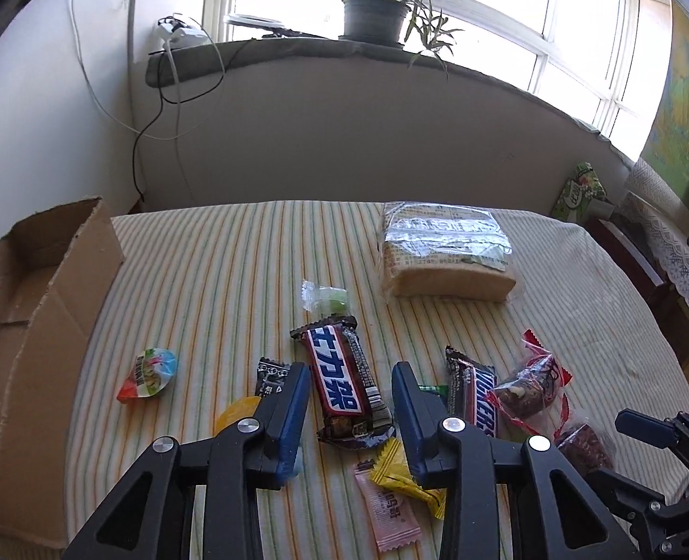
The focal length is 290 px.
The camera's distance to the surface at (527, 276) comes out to 25.0 centimetres.
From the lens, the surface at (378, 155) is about 58.9 centimetres away.
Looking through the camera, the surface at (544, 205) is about 75.2 centimetres away.
